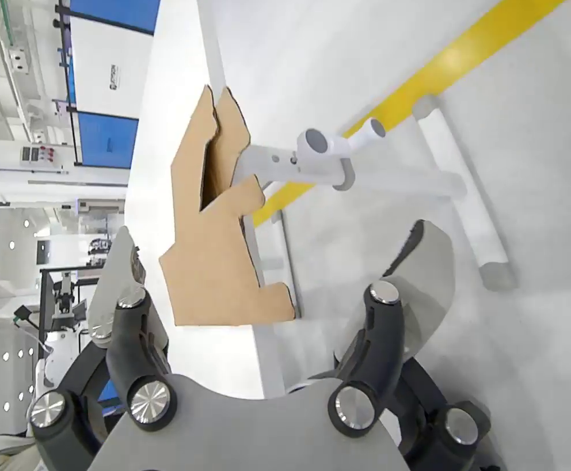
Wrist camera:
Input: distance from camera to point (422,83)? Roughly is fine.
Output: Approx. 0.75 metres
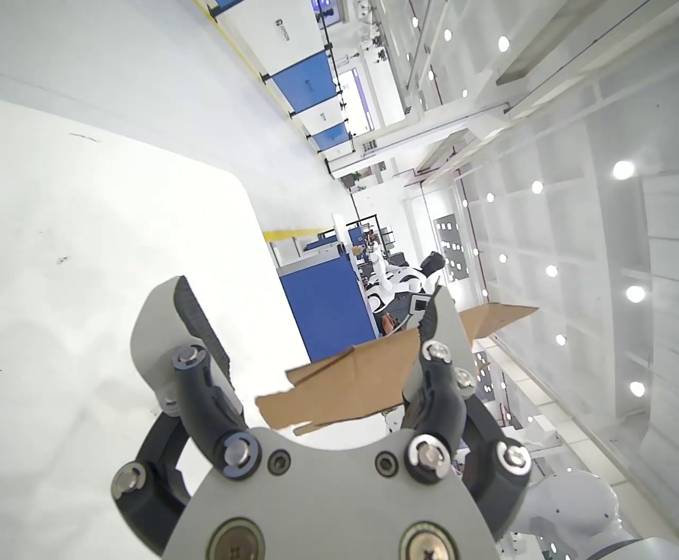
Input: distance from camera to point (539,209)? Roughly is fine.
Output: Approx. 6.64 metres
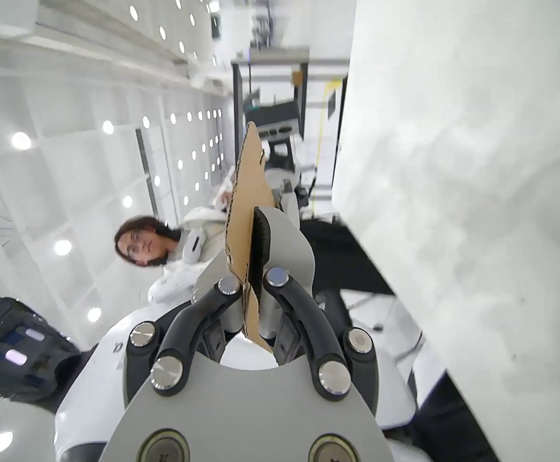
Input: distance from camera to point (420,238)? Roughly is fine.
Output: Approx. 0.36 metres
